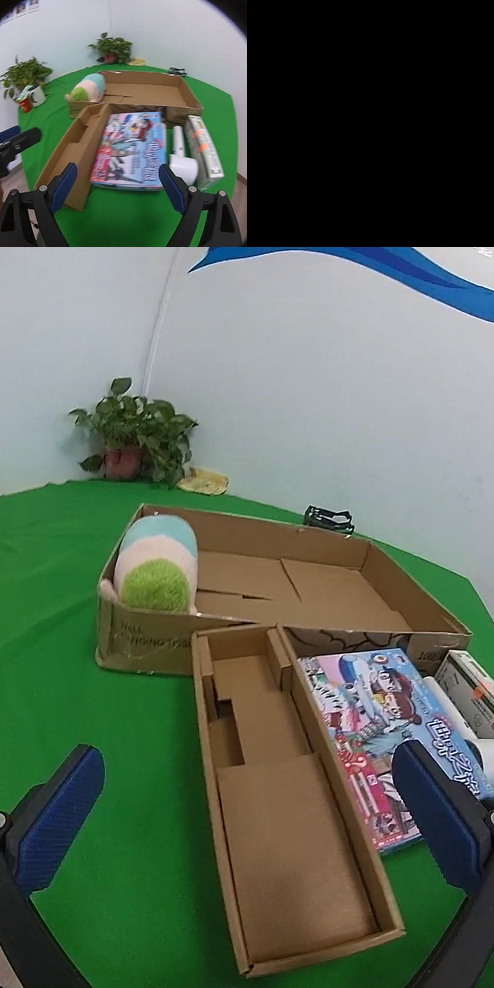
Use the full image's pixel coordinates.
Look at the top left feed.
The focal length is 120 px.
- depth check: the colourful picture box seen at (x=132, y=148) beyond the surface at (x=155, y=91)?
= No.
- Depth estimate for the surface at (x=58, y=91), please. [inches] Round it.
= 26
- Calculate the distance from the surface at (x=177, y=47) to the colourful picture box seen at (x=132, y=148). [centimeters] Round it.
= 103
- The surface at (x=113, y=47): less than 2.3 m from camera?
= Yes.
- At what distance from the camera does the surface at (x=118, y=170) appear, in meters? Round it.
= 0.18
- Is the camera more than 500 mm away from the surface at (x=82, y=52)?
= Yes.
